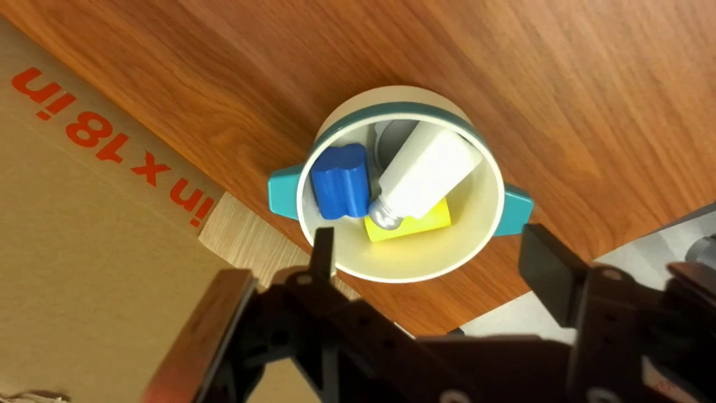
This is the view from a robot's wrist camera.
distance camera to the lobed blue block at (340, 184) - 11 inches
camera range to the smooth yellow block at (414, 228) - 12 inches
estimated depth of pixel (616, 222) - 13 inches
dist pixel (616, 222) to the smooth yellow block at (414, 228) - 6 inches
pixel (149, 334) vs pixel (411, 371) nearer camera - pixel (411, 371)
